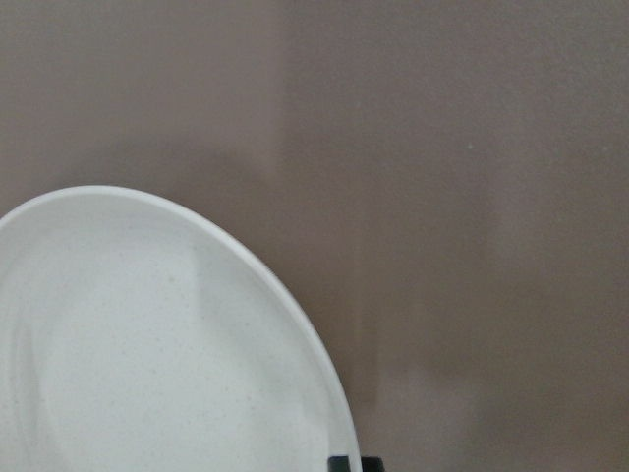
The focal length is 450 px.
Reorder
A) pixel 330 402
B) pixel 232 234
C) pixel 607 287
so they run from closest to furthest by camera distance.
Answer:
pixel 607 287, pixel 330 402, pixel 232 234

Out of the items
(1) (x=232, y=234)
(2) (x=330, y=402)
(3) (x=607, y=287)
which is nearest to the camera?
(3) (x=607, y=287)

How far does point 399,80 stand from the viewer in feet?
0.512

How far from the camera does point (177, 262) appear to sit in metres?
0.182

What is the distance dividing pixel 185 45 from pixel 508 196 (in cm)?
13.5

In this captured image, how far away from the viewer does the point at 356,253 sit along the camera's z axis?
0.169 meters

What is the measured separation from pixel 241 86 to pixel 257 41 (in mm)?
17

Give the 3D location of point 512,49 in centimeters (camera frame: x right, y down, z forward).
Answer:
(6.3, -5.9, 14.4)

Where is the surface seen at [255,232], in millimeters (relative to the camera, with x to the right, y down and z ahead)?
(-24, -1, 181)

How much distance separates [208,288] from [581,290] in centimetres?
13.2

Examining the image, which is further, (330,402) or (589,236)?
(330,402)

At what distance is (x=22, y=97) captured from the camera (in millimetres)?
215

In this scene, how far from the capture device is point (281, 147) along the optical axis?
17.3 centimetres

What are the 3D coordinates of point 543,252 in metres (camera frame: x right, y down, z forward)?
(0.074, 0.006, 0.148)

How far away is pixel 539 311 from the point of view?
15.0cm

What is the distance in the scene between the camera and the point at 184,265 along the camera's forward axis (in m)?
0.181

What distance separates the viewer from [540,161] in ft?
0.477

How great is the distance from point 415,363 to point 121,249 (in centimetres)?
12.6

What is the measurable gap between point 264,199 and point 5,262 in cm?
11.9

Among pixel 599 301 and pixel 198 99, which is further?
pixel 198 99

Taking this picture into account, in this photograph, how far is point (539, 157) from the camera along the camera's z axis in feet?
0.477

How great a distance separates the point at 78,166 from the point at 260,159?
0.094 m
